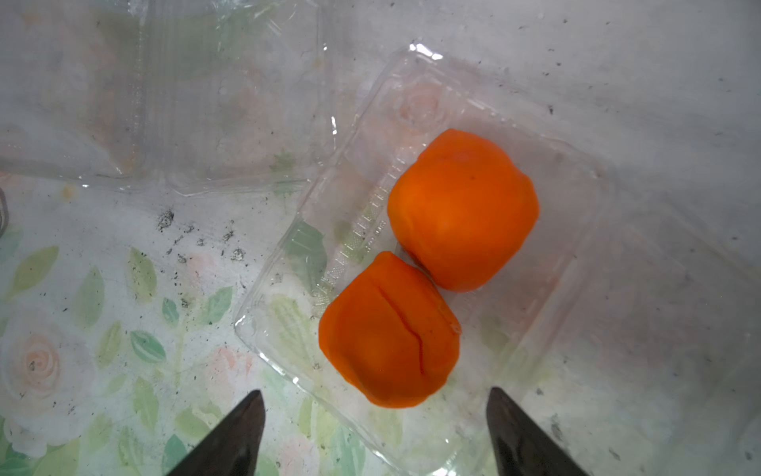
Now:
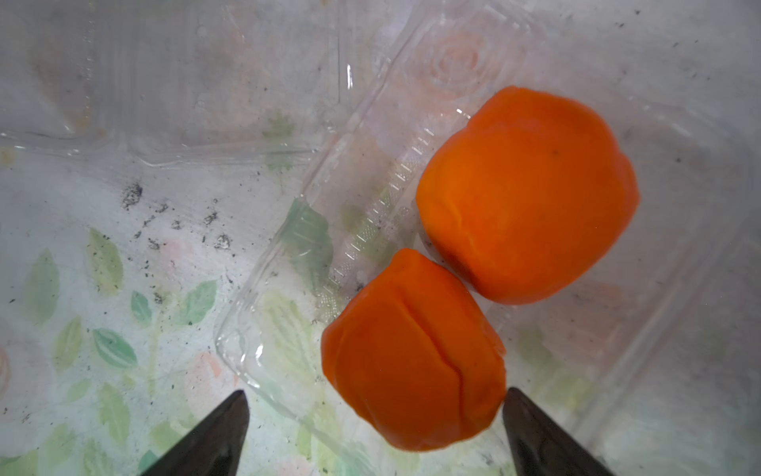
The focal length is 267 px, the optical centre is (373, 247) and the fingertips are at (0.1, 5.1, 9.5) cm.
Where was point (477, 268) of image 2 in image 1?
[427, 263]
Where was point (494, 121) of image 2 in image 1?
[438, 154]
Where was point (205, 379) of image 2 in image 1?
[222, 370]
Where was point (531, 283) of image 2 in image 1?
[468, 274]
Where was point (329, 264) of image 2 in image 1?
[323, 269]
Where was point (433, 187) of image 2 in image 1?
[394, 203]
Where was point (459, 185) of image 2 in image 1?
[412, 200]
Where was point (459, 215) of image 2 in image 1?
[411, 224]
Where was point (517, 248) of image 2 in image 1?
[453, 243]
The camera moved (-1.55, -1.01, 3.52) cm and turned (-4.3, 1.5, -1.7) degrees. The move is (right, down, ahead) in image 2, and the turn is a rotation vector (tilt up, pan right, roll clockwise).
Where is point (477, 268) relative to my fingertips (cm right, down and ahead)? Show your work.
In image 1: (427, 263)
Lens distortion: small
Corrected for the turn = (427, 263) rotated by (4.3, -1.5, 1.7) degrees = (419, 244)
Shift in x = 419 - 477 = -58 px
Pixels from centre = 419 - 373 = 46 px
Depth = (focal length * move right - pixels from centre * move ahead) / shift = (267 * (-1.55) - 46 * 3.52) / (-58) = (-413.85 - 161.92) / (-58) = -575.77 / (-58) = 9.9 cm
Right of the camera = (x - centre x) * depth / focal length = (477 - 373) * 9.9 / 267 = 3.9 cm
Down from the camera = (y - centre y) * depth / focal length = (268 - 247) * 9.9 / 267 = 0.8 cm
Offset = (right, down, depth) - fingertips = (3.9, 0.8, 9.9) - (0.1, 5.1, 9.5) = (3.8, -4.3, 0.4) cm
Would the fingertips close on that exact spot? no
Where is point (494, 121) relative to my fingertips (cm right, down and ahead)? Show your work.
In image 1: (438, 154)
Lens distortion: small
Corrected for the turn = (438, 154) rotated by (4.3, -1.5, 1.7) degrees = (436, 133)
Shift in x = 436 - 494 = -58 px
Pixels from centre = 436 - 373 = 63 px
Depth = (focal length * move right - pixels from centre * move ahead) / shift = (267 * (-1.55) - 63 * 3.52) / (-58) = (-413.85 - 221.76) / (-58) = -635.61 / (-58) = 11.0 cm
Right of the camera ~ 5.0 cm
Down from the camera ~ -4.8 cm
Offset = (right, down, depth) - fingertips = (5.0, -4.8, 11.0) - (0.1, 5.1, 9.5) = (4.9, -9.9, 1.5) cm
Would the fingertips close on that exact spot? no
